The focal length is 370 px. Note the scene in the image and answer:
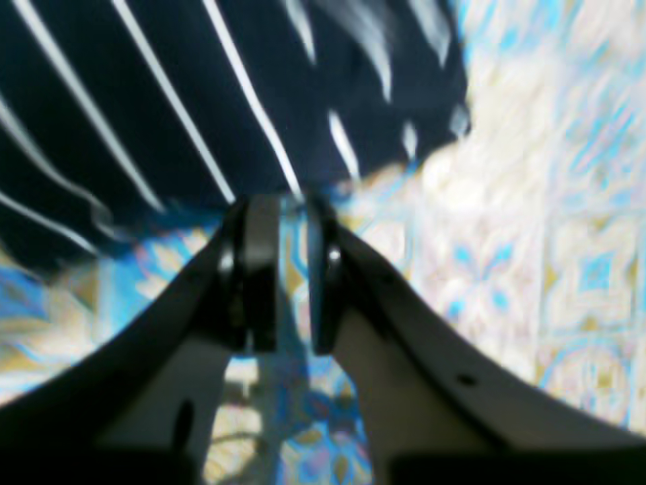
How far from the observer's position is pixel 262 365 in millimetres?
204

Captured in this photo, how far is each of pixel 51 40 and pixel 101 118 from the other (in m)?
0.037

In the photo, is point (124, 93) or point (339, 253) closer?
point (339, 253)

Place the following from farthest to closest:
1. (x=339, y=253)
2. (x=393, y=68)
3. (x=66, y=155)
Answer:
1. (x=393, y=68)
2. (x=66, y=155)
3. (x=339, y=253)

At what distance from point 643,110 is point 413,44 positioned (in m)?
0.177

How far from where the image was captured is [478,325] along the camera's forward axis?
242 millimetres

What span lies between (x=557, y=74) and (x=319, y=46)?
6.14 inches

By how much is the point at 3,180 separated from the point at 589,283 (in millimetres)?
344

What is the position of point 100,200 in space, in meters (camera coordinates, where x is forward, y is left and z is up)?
(0.162, 0.103, 0.020)

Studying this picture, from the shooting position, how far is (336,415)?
0.713 ft

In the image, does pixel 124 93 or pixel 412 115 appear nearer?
pixel 124 93

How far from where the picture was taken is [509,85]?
0.236m

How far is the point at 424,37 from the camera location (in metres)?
0.218

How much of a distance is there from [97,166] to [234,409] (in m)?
0.144

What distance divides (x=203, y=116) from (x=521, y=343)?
23.8 centimetres

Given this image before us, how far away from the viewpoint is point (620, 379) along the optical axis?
0.280 m

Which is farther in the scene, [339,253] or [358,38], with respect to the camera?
[358,38]

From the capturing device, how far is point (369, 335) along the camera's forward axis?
3.14 inches

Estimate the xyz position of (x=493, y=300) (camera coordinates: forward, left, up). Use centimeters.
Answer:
(24.4, -10.6, -3.7)

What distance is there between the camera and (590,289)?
10.47 inches

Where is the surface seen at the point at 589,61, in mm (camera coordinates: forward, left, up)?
(253, -170, 116)

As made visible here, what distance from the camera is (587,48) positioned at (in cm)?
25.2

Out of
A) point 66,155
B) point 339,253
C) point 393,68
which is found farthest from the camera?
point 393,68
